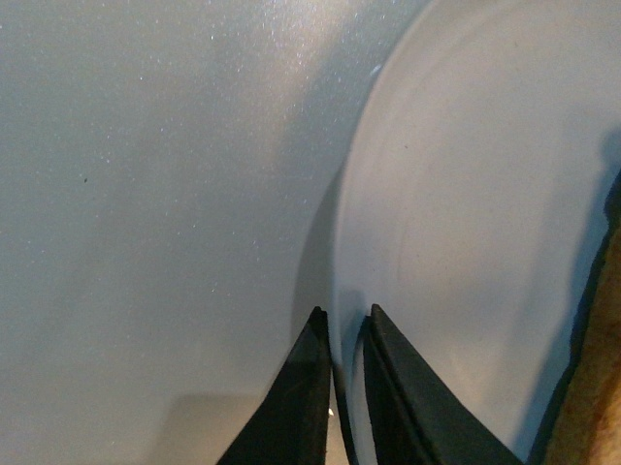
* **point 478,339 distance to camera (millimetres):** 106
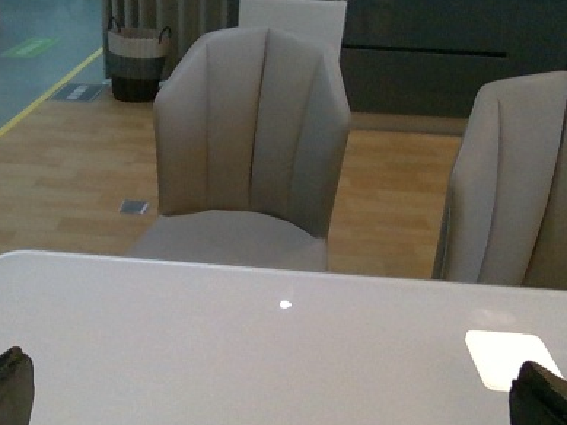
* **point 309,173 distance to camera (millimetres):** 1178
